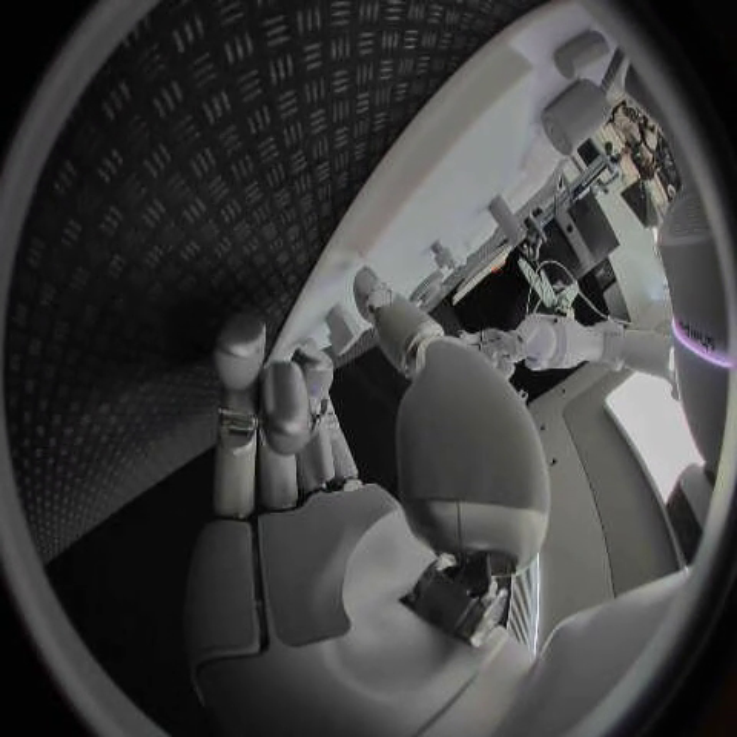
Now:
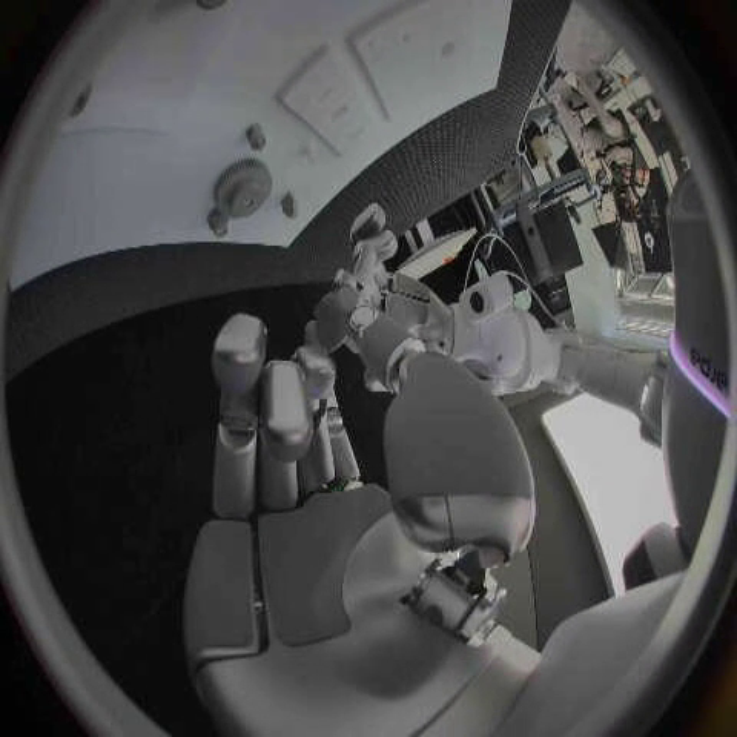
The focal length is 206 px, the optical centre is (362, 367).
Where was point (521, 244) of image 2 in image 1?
[563, 243]
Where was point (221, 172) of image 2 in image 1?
[423, 281]
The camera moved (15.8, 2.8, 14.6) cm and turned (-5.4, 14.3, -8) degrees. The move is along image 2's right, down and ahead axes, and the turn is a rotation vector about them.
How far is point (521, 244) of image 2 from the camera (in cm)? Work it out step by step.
Match in image 1: (563, 243)
Lens distortion: too large to triangulate
Depth by eye ≈ 91.6 cm
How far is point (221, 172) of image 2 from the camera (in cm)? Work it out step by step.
Match in image 1: (423, 281)
Lens distortion: too large to triangulate
Depth by eye ≈ 12.8 cm
